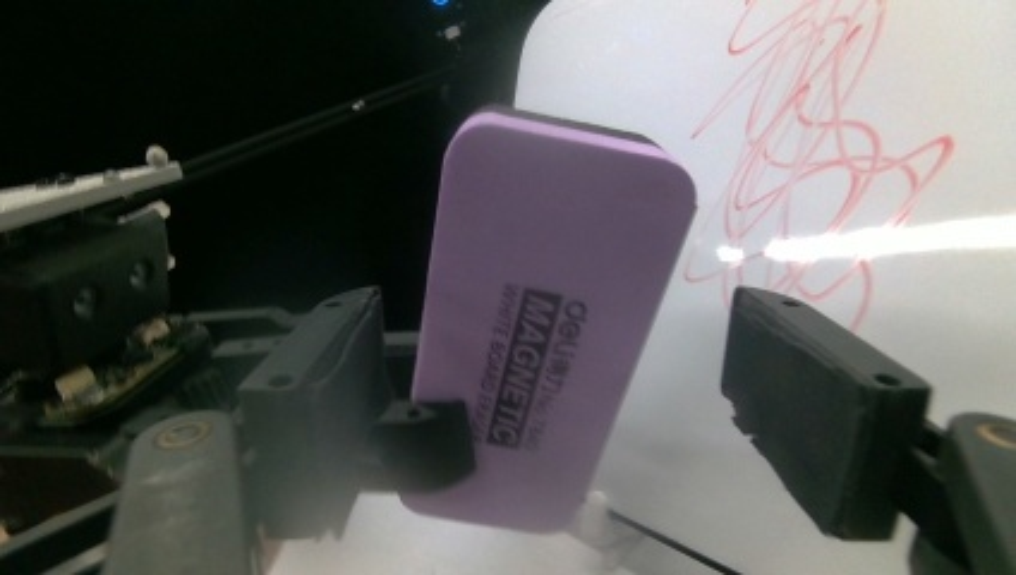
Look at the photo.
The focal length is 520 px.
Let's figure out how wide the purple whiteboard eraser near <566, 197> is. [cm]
~4.8 cm.

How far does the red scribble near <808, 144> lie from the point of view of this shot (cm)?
~18.8 cm.

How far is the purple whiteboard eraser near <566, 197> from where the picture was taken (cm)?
~10.1 cm.

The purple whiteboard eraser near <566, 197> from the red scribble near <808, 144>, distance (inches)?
~5.3 in.

